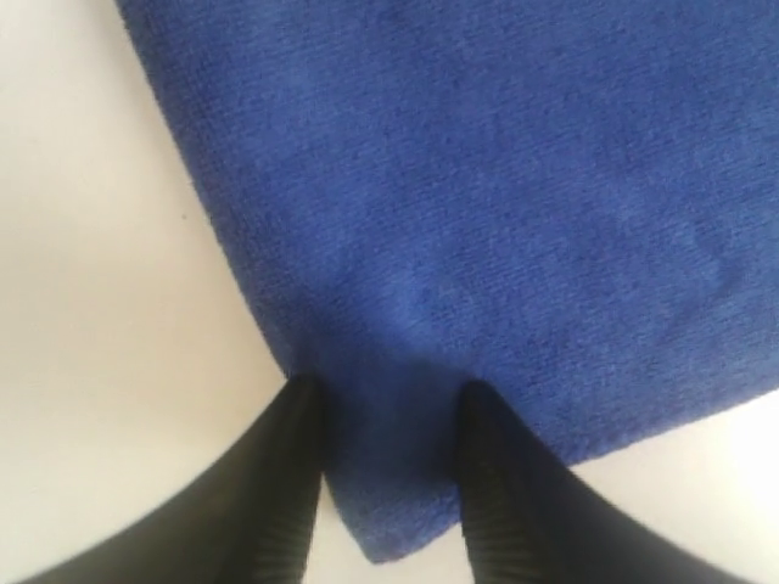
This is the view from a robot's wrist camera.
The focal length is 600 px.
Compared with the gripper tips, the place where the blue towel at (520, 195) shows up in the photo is higher.
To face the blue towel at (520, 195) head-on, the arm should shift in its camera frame up.
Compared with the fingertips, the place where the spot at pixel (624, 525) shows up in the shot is lower.
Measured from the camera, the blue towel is 11 centimeters away.
